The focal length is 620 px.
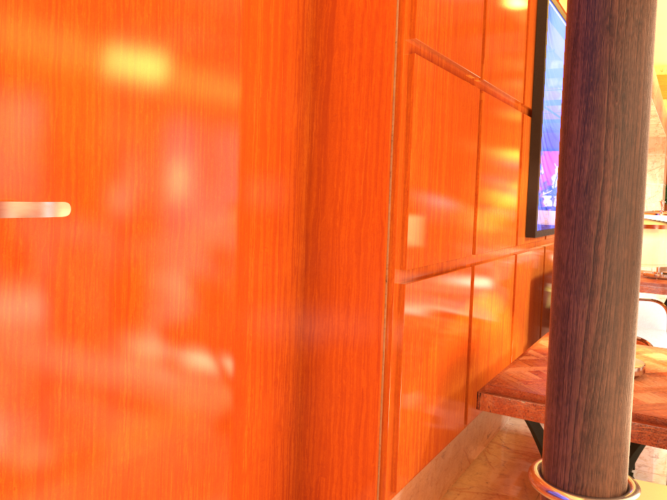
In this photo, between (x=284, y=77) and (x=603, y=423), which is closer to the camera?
(x=603, y=423)

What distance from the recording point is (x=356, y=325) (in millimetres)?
2195

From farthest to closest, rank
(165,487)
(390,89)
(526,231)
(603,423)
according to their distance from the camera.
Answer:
(526,231)
(390,89)
(165,487)
(603,423)

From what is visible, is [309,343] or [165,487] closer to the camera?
[165,487]

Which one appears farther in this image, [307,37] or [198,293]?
[307,37]

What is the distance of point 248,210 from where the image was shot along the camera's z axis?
1.97 m

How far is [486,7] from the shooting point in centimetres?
276

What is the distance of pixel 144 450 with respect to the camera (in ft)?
5.48

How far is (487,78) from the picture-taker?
284 cm

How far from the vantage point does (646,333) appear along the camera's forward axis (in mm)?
4636

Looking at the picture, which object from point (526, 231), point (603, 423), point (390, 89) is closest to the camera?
point (603, 423)

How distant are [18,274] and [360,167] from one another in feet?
3.87

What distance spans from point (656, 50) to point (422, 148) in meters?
11.1

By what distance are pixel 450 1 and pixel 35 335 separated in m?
1.88

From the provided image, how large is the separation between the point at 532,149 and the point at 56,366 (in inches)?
118

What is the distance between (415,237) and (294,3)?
92 centimetres

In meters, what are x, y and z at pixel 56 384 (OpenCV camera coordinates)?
(-0.63, 0.31, 1.42)

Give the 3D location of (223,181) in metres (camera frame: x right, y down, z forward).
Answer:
(-0.33, -0.21, 1.86)

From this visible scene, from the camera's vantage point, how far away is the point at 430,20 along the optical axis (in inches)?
86.6

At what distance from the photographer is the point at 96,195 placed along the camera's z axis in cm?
147

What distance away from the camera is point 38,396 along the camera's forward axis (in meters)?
1.38

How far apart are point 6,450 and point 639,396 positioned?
218 centimetres

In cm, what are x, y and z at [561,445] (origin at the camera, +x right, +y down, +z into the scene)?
(8, 7, 23)
